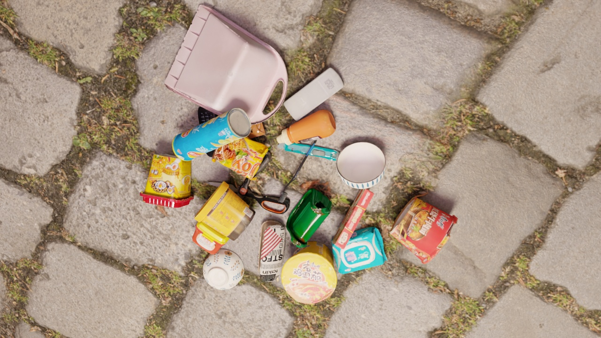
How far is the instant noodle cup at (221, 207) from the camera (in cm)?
108.4
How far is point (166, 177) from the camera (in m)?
1.049
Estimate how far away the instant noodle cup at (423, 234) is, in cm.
103.1
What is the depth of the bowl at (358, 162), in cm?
103.4
